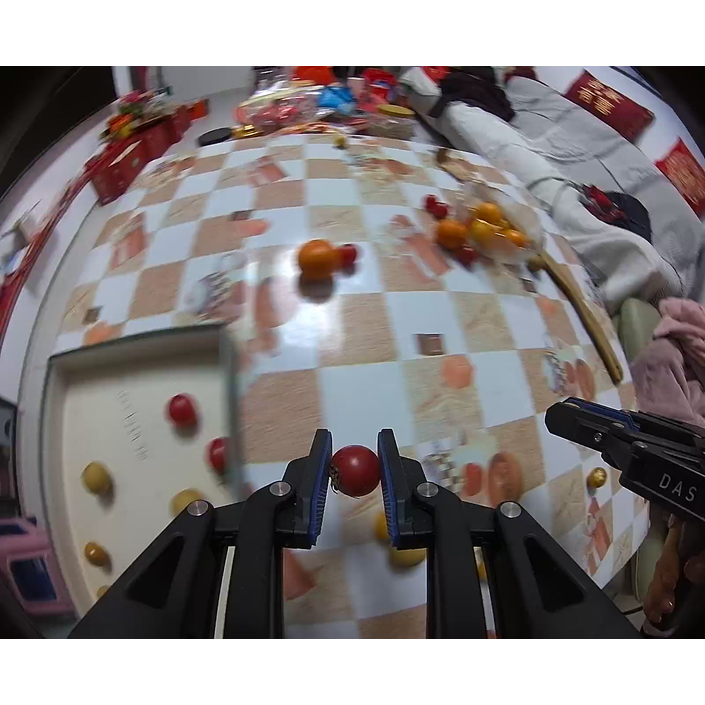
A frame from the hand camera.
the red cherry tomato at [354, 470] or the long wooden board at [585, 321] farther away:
The long wooden board.
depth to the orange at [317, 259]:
20.4 centimetres.
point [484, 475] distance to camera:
18.6 centimetres.
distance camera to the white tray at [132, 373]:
17.1 centimetres.
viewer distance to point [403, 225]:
27.1 centimetres.
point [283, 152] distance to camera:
31.6 centimetres.
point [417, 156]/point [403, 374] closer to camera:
Point [403, 374].
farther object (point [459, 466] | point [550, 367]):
Point [550, 367].
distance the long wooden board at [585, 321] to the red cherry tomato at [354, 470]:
35.7 centimetres.
